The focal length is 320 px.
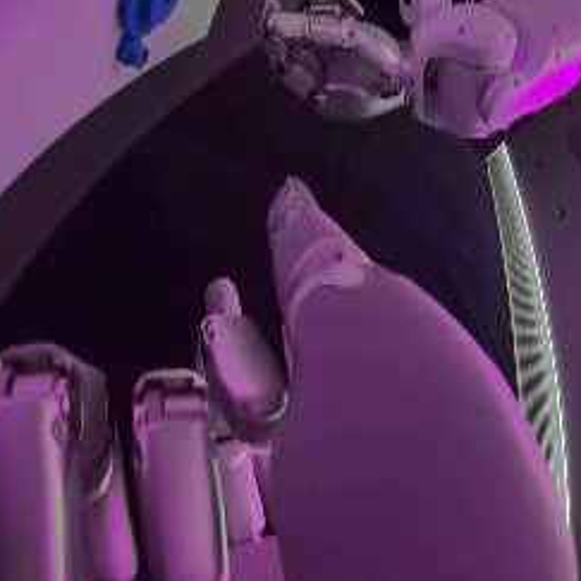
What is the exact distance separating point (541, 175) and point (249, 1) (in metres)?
2.34

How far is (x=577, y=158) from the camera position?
1.58 meters

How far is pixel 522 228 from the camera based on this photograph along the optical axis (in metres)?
1.80

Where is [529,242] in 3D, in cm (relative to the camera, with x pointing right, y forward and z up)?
(149.9, 169.4, 28.9)

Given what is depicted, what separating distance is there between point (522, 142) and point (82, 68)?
116.55 inches

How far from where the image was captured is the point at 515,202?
1956 millimetres

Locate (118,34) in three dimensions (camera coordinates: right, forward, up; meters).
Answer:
(-0.132, 0.204, 0.160)

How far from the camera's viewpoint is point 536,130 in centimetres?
205.2

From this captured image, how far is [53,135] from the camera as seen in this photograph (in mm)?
199

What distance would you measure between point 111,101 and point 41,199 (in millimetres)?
96

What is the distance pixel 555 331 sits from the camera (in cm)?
129.8

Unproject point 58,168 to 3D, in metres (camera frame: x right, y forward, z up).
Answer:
(-0.202, 0.238, 0.091)

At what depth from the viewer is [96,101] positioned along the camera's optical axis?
0.23m

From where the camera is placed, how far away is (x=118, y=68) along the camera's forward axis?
0.23m

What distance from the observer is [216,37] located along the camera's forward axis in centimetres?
39.6
